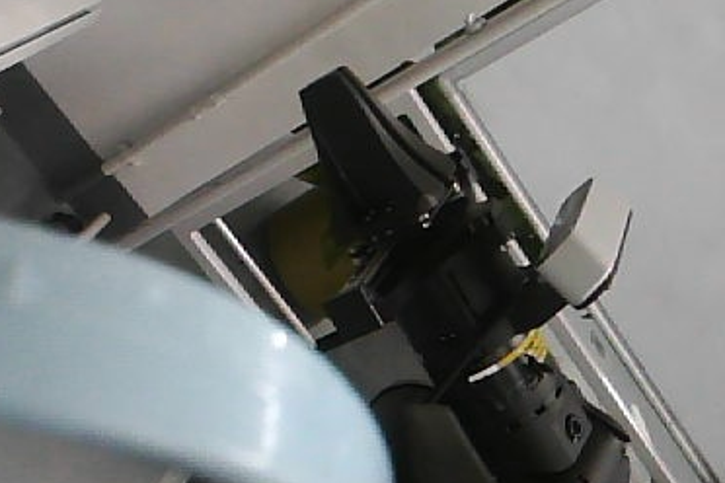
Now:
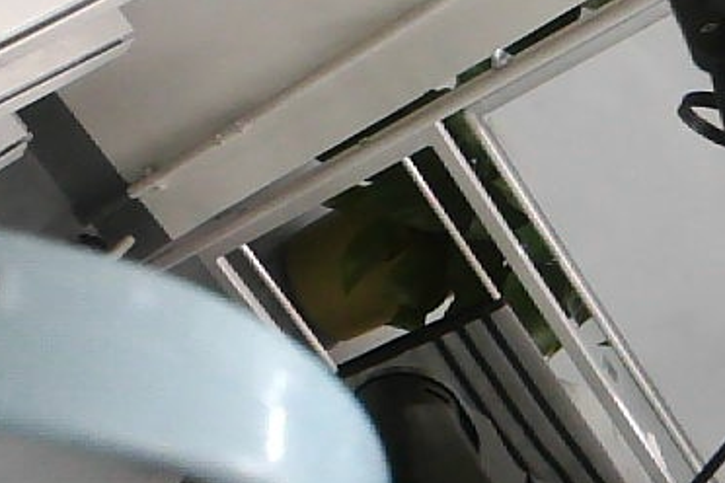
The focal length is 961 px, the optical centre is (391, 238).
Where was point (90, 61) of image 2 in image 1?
[57, 31]
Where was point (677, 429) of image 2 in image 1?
[658, 399]
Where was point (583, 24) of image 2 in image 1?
out of view
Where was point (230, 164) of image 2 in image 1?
[206, 138]
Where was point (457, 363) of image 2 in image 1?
hidden
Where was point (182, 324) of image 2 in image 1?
moved
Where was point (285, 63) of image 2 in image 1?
[259, 33]
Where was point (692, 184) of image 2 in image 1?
[672, 149]
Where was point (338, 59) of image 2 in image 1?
[313, 29]
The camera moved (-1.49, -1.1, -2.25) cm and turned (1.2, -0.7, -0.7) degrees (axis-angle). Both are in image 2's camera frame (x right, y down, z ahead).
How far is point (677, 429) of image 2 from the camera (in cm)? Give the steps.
Match in image 1: (658, 399)
Lens distortion: small
Without the rotation = (658, 399) rotated by (-1.2, 0.7, 0.7) degrees = (670, 424)
Parallax in x = 670 − 677 = -7 px, too small to triangulate
Estimated depth ≈ 127.0 cm
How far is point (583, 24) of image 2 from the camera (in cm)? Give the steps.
Match in image 1: out of view, so can't triangulate
Estimated depth ≈ 108.7 cm
